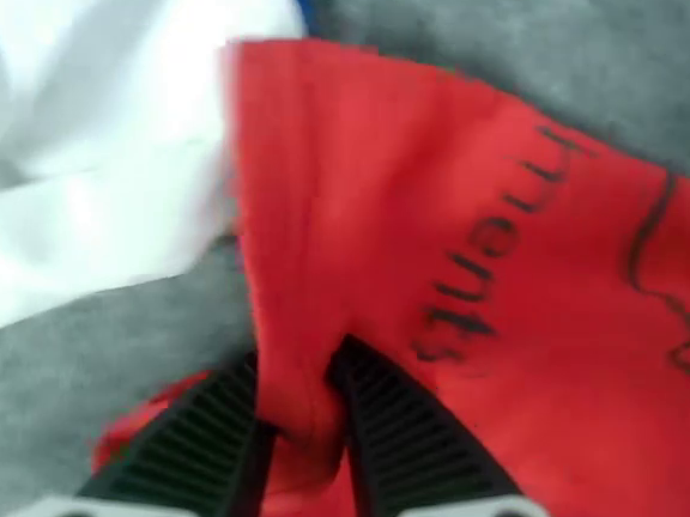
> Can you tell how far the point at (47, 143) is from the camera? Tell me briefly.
12.8cm or so.
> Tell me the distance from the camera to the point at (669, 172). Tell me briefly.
Looks like 12.9cm.
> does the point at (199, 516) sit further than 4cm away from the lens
yes
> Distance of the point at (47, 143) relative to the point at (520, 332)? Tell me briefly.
Approximately 12.4cm.
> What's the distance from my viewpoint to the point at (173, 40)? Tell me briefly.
Close to 12.3cm.
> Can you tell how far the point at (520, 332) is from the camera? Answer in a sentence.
It's about 13.6cm away.
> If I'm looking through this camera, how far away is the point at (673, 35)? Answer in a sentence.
I'd say 12.8cm.
